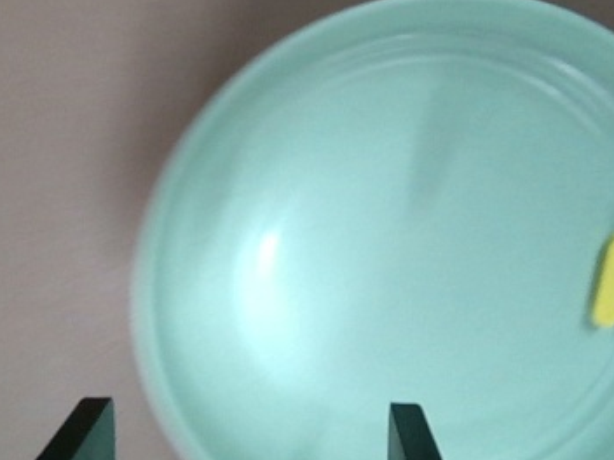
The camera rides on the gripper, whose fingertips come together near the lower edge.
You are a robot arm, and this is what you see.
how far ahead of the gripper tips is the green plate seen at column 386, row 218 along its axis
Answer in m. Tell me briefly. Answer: 0.08 m.
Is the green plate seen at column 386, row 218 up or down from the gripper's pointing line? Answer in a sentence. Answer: Move up.
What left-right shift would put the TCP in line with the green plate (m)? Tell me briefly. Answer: Something like 0.04 m to the right.
